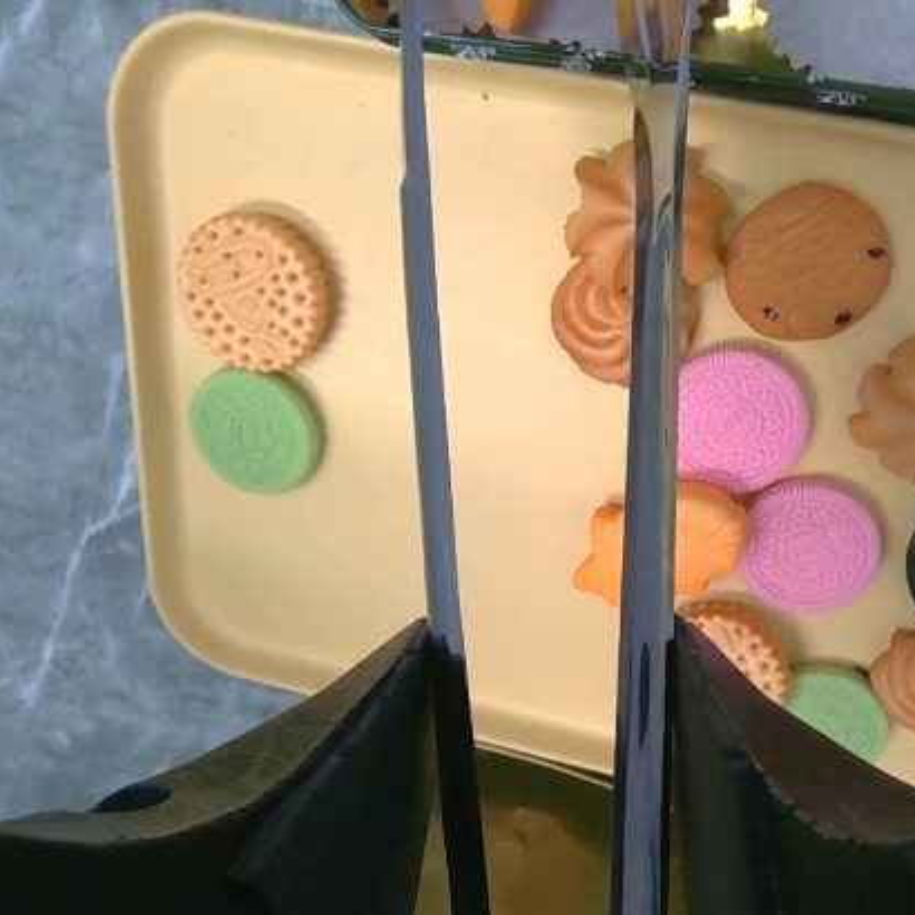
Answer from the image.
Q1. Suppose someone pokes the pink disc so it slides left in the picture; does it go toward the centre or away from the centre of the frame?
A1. Toward the centre.

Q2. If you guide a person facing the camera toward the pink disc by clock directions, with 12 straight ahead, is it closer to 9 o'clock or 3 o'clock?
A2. 9 o'clock.

